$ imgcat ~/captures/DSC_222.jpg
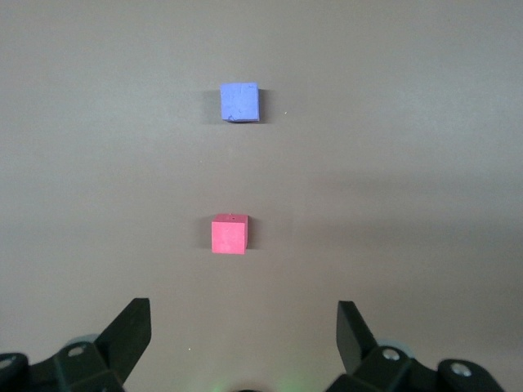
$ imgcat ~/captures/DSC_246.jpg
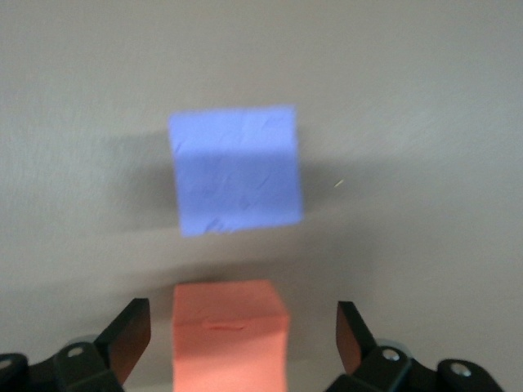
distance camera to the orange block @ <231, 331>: 16.3 cm.
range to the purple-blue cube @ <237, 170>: 15.9 cm.
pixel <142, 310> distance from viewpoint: 14.2 cm.
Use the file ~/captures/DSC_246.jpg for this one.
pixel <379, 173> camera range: 23.7 cm.
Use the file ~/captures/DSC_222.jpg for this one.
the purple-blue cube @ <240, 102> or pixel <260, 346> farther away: Pixel <260, 346>.
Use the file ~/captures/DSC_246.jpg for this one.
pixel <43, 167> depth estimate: 19.0 cm.
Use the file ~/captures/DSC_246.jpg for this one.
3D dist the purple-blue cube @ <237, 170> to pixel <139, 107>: 8.8 cm.
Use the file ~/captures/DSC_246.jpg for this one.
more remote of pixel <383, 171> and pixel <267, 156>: Pixel <383, 171>.
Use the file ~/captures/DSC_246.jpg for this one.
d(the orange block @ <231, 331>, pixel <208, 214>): 6.2 cm.
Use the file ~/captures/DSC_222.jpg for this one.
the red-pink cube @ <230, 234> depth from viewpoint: 57.0 cm.
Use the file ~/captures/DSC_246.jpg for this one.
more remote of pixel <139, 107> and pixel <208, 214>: Pixel <139, 107>.
